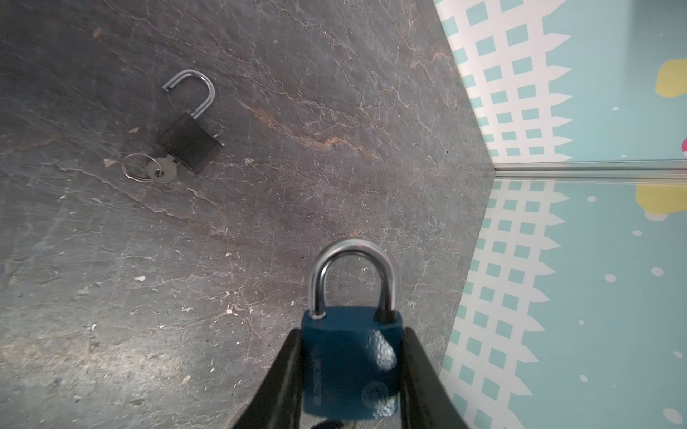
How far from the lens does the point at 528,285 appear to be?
55.7 cm

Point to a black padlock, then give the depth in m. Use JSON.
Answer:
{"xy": [189, 142], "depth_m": 0.173}

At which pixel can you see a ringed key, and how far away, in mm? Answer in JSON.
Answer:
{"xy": [162, 171], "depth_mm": 172}

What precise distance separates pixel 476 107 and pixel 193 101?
23.55 inches

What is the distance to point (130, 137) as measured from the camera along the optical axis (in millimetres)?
160

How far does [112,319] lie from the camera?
162mm

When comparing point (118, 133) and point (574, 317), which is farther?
point (574, 317)

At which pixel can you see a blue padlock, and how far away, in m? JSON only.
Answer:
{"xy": [349, 368], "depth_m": 0.084}

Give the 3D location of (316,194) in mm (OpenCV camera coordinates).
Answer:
(-35, -13, 267)

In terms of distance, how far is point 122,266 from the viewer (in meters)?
0.163

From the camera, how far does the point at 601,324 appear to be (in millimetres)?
460

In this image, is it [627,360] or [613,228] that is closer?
[627,360]

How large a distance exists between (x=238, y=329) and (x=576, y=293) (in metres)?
0.646

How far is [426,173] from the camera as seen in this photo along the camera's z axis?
16.57 inches

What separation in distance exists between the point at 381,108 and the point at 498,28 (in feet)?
0.962

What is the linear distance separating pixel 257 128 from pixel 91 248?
138 millimetres

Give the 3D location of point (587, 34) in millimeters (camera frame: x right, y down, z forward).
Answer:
(378, -255, 378)

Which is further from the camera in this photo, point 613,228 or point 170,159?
point 613,228

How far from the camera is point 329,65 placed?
0.262 m

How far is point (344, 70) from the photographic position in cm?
27.7
